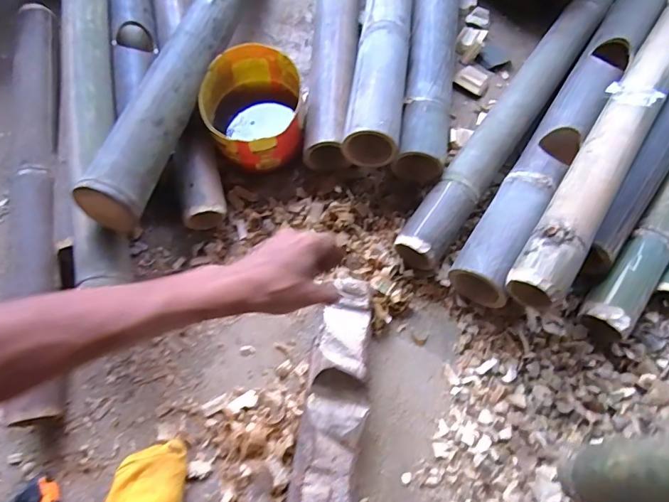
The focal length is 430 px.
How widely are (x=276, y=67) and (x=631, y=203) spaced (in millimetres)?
495

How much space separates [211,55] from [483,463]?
2.033ft

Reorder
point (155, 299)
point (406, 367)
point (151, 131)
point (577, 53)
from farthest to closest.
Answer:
point (577, 53), point (406, 367), point (151, 131), point (155, 299)

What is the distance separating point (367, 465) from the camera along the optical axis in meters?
0.504

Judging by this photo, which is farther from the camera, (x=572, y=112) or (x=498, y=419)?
(x=572, y=112)

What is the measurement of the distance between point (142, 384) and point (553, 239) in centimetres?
51.3

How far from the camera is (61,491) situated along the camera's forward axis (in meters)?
0.485

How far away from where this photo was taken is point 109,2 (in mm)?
626

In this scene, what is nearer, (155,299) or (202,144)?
(155,299)

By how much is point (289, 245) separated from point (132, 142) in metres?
0.252

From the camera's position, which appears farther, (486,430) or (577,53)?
(577,53)

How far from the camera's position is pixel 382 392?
0.531 meters

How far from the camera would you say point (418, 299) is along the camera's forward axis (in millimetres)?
575

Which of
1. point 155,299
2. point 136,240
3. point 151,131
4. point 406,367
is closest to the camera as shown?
point 155,299

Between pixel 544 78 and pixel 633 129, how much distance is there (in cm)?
15.8

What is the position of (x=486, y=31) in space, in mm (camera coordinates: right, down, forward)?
(248, -360, 715)

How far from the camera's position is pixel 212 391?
529mm

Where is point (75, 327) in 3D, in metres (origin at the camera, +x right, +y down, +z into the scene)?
(-0.151, 0.045, 0.243)

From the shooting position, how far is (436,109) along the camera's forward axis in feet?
1.897

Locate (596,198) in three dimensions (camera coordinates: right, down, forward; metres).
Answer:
(0.292, -0.058, 0.493)

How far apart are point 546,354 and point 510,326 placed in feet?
0.174

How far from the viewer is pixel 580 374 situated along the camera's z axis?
0.533 metres

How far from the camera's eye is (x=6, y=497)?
48.3 centimetres
